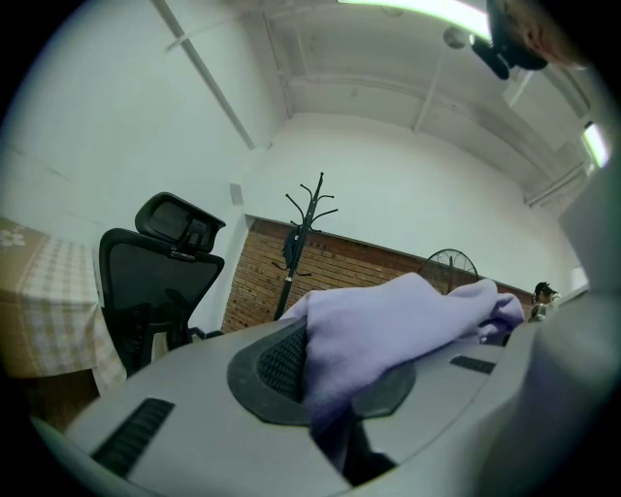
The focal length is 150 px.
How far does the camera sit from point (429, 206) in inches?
44.94

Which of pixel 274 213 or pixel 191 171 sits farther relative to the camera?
pixel 274 213

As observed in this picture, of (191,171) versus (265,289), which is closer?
(191,171)

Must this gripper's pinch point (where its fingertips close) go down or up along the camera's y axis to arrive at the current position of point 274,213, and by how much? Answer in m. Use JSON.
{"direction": "up", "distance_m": 0.385}

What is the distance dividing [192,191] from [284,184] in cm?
85.0

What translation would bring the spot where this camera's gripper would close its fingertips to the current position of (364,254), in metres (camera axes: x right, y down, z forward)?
(0.470, 0.017, 1.188)

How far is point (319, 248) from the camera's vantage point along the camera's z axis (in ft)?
4.530

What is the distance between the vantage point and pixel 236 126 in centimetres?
106.0

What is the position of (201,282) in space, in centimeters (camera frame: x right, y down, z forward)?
(-49.6, 16.0, 55.4)

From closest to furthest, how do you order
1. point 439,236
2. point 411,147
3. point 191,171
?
point 191,171, point 439,236, point 411,147

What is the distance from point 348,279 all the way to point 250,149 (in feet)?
5.492

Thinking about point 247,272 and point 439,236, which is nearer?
point 439,236

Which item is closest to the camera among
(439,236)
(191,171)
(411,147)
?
(191,171)

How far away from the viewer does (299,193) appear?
53.99 inches

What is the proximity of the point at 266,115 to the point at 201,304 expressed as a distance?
6.928 ft

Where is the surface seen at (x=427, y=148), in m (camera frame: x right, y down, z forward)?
(1.361, -1.175, 1.265)

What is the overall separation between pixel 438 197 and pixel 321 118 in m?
1.708

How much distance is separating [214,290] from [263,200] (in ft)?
3.399

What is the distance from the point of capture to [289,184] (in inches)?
55.55

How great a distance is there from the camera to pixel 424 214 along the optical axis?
1.138 metres

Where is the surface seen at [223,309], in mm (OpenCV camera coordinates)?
(-973, 682, 1396)

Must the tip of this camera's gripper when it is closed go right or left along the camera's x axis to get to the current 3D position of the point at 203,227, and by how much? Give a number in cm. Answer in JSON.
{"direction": "left", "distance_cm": 36.9}

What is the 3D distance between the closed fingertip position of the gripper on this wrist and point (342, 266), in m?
1.236

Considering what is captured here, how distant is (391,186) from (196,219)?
148.6cm

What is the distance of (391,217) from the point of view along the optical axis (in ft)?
3.876

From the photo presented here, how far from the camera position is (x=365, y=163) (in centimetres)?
133.0

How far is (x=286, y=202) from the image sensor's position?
4.511 ft
